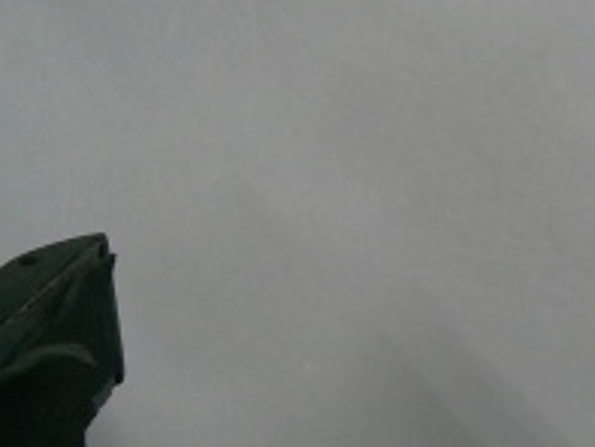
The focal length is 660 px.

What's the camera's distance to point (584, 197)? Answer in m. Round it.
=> 0.16 m
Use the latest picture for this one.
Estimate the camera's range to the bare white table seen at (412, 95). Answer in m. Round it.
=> 0.18 m
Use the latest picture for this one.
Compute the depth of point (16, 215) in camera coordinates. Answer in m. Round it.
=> 0.17 m
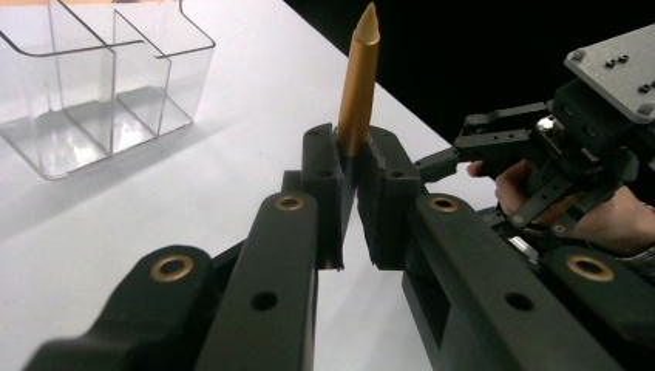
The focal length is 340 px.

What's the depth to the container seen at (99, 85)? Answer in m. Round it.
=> 0.20 m
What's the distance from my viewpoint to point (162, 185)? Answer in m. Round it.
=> 0.26 m
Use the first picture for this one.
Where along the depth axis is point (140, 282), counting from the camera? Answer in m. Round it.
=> 0.16 m
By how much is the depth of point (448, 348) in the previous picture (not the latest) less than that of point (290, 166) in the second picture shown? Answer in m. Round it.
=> 0.19 m
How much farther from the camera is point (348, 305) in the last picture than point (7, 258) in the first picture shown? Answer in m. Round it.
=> 0.11 m
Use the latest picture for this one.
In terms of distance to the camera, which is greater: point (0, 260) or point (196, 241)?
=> Point (196, 241)
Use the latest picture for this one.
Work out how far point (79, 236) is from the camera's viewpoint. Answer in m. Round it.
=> 0.21 m
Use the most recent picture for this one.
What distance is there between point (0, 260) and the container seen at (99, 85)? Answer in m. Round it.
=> 0.11 m
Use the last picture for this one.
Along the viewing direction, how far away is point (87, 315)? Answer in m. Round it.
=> 0.19 m
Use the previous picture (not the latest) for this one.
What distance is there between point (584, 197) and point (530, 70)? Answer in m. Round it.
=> 0.04 m
